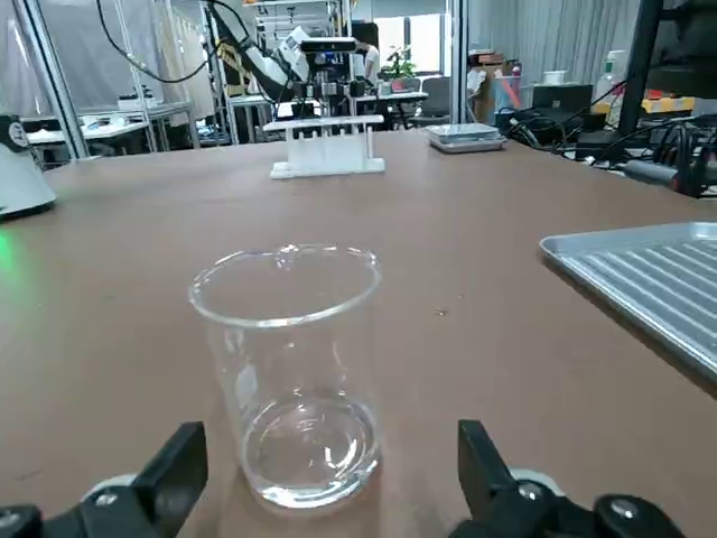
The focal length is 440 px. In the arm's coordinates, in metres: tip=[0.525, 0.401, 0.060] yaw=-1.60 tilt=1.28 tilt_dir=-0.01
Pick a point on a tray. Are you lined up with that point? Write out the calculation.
Tray: at (653, 271)
Spot straight below the gripper: (347, 531)
Offset right in the picture ≈ 0.256 m
Offset up in the picture ≈ 0.217 m
Picture right, in the arm's axes = (cos(yaw), sin(yaw)) = (cos(-1.60), sin(-1.60)) = (-0.029, -1.000)
Picture up, in the arm's axes = (-sin(yaw), cos(yaw)) = (1.000, -0.029)
Move = offset right · picture right + offset up · picture up = 0.256 · (-0.029, -1.000) + 0.217 · (1.000, -0.029) = (0.210, -0.262) m
Goal = tip + move = (0.525, 0.401) + (0.210, -0.262) = (0.735, 0.139) m
Length of the move = √(0.210² + (-0.262)²) = 0.336 m
Lined up (within 0.02 m)? 0.336 ≥ 0.02, so no
